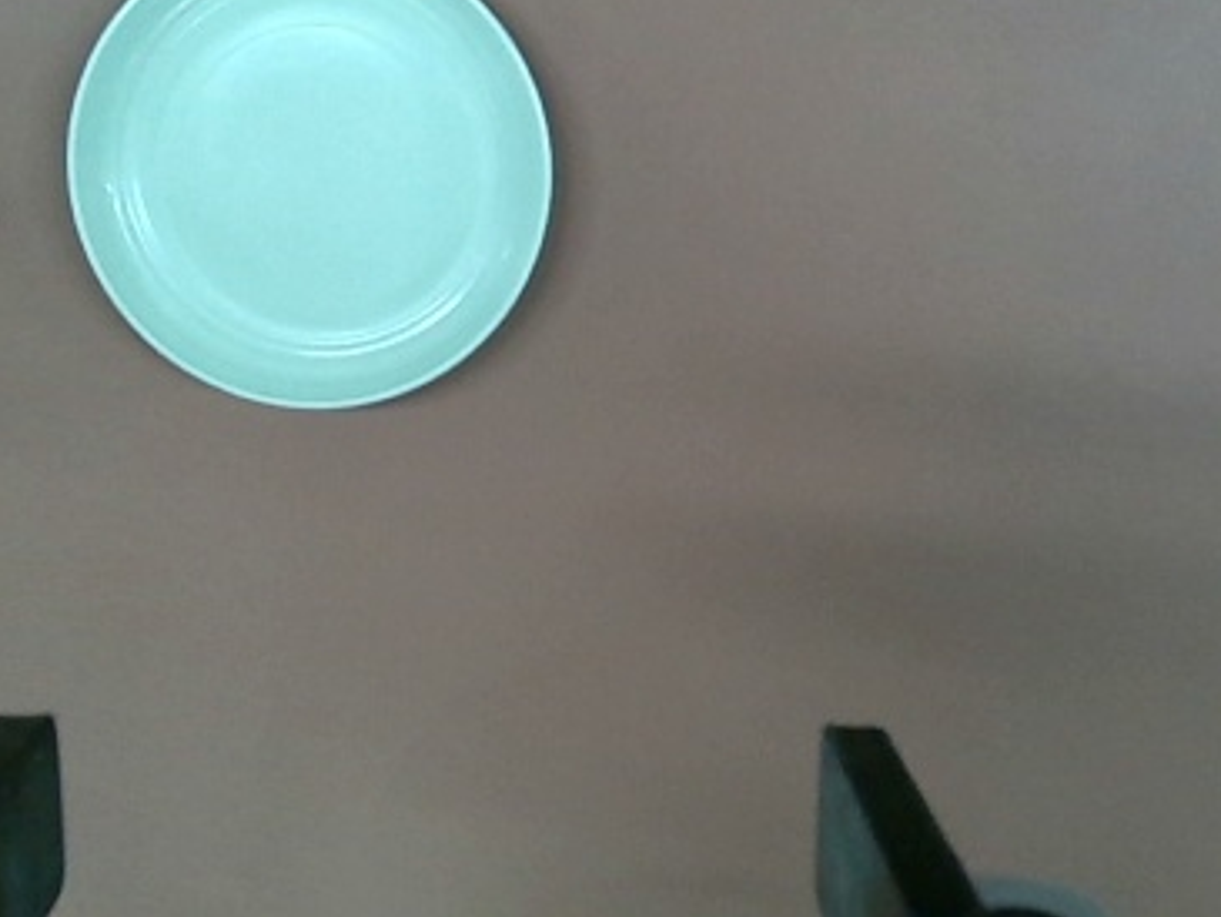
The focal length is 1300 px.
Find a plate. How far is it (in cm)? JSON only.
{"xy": [309, 142], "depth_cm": 54.8}
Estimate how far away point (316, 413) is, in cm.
57.8
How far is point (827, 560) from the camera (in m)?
0.591
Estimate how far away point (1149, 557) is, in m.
0.590
